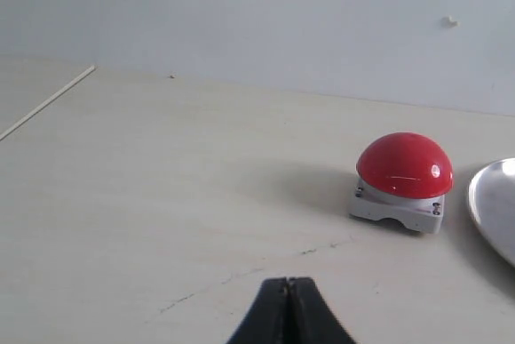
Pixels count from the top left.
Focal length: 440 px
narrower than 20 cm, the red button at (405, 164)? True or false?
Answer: True.
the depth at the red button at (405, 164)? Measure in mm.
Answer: 345 mm.
